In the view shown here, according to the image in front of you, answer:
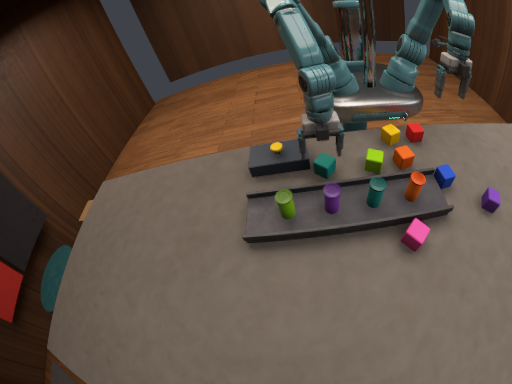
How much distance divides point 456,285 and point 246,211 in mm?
643

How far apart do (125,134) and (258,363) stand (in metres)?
3.97

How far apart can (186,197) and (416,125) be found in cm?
90.3

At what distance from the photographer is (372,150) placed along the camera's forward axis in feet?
1.96

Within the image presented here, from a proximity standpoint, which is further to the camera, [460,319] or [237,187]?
[237,187]

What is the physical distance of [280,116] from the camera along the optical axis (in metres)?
2.40

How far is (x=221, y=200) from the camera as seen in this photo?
2.332 feet

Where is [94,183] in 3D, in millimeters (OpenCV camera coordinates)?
(-2385, -126, 2550)

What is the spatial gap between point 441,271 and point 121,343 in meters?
0.93

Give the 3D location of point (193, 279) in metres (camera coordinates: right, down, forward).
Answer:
(-0.177, 0.247, 0.555)

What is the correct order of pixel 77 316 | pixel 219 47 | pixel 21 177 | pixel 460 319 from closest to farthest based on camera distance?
pixel 460 319 < pixel 77 316 < pixel 21 177 < pixel 219 47

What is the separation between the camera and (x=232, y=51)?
172.04 inches

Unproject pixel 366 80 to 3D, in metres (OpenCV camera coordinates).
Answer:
(0.449, -0.453, 0.712)

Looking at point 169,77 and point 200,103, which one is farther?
point 169,77

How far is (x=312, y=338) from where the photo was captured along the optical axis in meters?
0.39

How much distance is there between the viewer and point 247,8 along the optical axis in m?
3.50

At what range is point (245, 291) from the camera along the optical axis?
0.50 metres

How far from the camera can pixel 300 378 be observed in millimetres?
334

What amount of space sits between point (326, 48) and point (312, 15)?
4612mm

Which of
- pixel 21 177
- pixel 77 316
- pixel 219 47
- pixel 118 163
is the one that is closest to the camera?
pixel 77 316

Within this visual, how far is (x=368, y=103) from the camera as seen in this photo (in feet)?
2.22

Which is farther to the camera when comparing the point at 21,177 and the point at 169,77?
the point at 169,77

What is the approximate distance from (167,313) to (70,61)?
3.70 m
